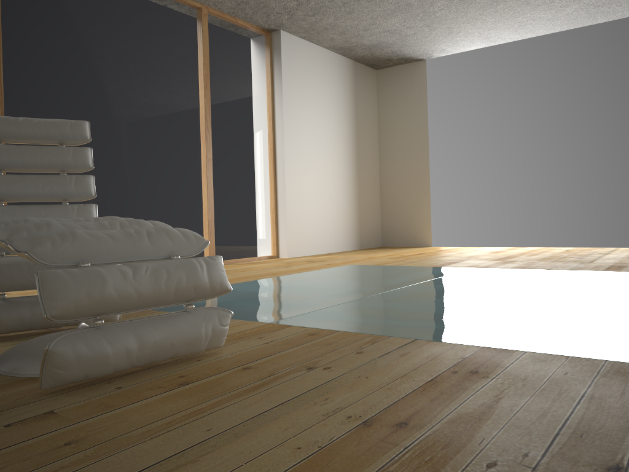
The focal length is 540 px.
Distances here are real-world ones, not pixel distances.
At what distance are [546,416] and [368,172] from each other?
631 cm

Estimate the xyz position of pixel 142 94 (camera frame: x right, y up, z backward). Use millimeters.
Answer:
(-1437, 1044, -4540)

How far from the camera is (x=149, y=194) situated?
180 inches

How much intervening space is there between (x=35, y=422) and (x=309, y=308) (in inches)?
57.7

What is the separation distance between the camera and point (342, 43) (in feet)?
20.9

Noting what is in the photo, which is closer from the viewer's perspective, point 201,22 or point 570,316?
point 570,316

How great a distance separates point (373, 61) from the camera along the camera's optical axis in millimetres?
7139

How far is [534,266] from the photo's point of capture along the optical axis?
411cm

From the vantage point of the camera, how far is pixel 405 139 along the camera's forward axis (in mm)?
7313

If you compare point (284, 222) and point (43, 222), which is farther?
point (284, 222)

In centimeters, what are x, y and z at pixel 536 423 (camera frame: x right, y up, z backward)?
(43, -39, -104)

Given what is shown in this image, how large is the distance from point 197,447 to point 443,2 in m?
5.13

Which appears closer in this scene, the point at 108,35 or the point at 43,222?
the point at 43,222

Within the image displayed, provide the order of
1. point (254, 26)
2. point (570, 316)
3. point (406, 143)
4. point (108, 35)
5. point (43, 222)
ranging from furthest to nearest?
point (406, 143) > point (254, 26) > point (108, 35) > point (570, 316) > point (43, 222)

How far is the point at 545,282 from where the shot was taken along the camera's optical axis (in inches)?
124

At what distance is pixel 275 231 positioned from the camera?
232 inches

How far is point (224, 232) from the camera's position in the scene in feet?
17.3

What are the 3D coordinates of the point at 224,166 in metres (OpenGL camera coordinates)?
(-0.88, 0.51, -5.30)

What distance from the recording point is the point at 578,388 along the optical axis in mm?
1245

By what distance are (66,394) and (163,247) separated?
1.62ft

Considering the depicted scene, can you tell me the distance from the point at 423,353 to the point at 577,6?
5.13m

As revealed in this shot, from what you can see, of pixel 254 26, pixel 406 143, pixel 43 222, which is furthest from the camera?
pixel 406 143

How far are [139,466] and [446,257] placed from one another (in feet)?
15.0
